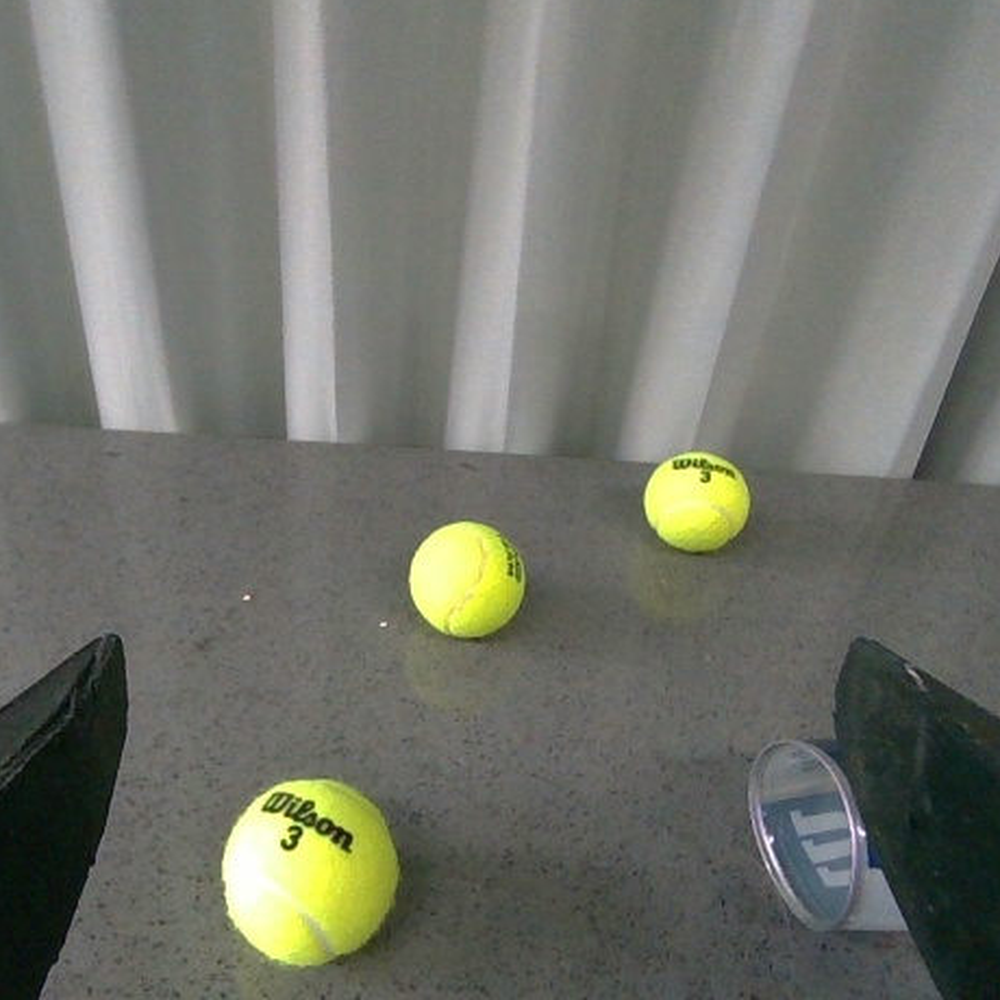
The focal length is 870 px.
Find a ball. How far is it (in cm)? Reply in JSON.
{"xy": [311, 868], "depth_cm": 31.4}
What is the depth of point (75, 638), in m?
0.50
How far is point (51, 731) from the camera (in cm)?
8.0
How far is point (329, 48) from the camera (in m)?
0.54
